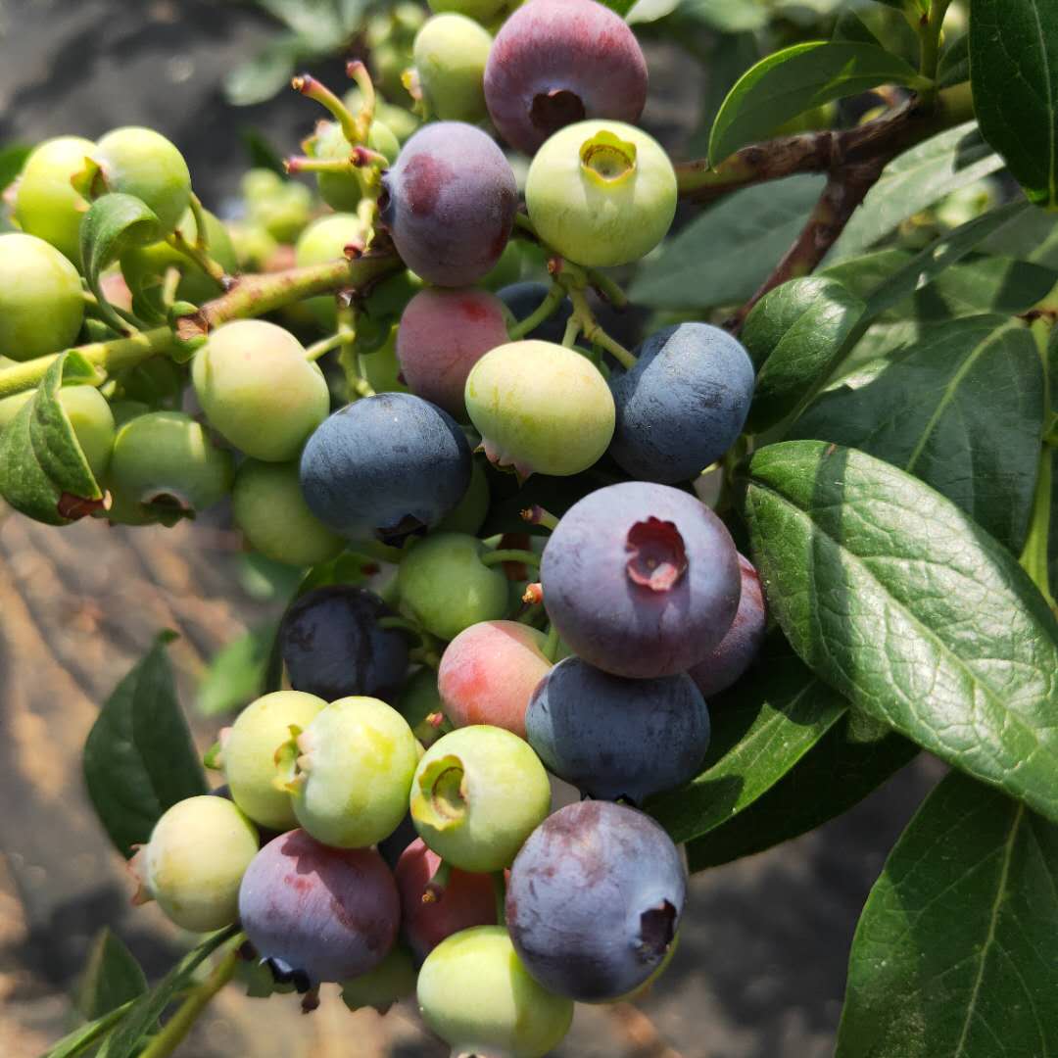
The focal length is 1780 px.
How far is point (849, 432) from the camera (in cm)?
17.4
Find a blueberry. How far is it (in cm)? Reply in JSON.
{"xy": [640, 579], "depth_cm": 14.3}
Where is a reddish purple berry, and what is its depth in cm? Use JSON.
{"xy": [317, 909], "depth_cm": 15.6}
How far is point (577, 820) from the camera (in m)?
0.146
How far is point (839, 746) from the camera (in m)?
0.172
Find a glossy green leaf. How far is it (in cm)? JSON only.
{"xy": [951, 417], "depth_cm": 17.1}
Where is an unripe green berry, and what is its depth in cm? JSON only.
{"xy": [354, 772], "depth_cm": 15.2}
